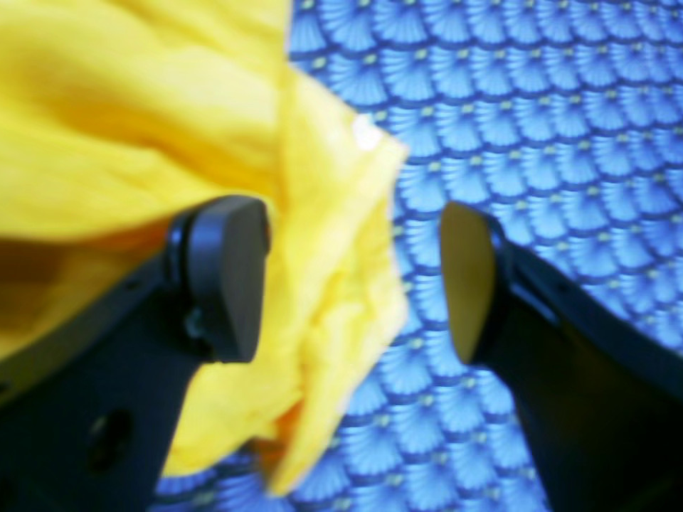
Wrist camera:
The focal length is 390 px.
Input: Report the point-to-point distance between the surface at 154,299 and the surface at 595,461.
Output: Taking depth into account, the surface at 154,299 and the surface at 595,461 are 8.4 centimeters apart.
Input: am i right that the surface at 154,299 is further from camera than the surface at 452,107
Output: no
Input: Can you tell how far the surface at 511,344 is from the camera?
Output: The surface at 511,344 lies at roughly 8.2 centimeters from the camera.
